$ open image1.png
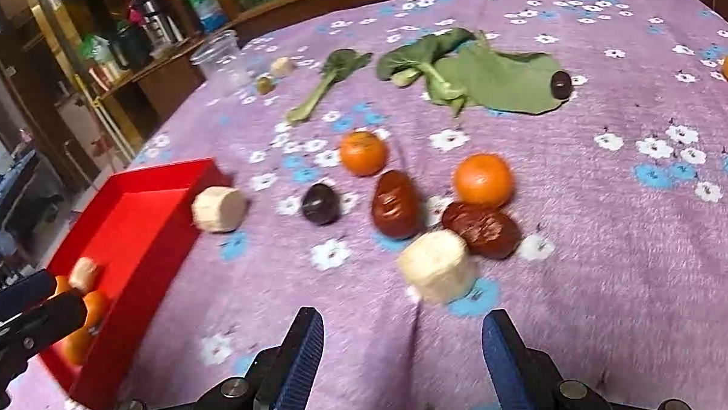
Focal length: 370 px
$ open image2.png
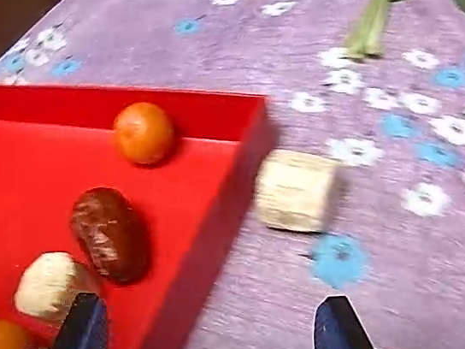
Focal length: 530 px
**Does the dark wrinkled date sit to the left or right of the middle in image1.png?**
right

